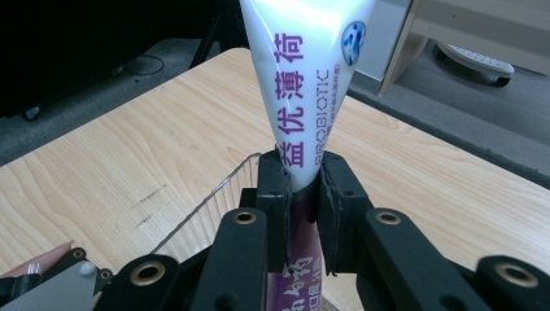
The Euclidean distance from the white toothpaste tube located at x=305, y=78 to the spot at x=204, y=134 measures 28 centimeters.
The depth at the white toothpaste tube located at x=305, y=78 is 8 centimeters.
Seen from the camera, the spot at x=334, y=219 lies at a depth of 8 centimeters.
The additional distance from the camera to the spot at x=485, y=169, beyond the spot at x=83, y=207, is 5 centimeters.
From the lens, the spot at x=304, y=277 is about 10 centimeters away.
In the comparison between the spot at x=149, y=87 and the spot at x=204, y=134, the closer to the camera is the spot at x=204, y=134.
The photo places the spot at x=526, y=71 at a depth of 158 centimeters.
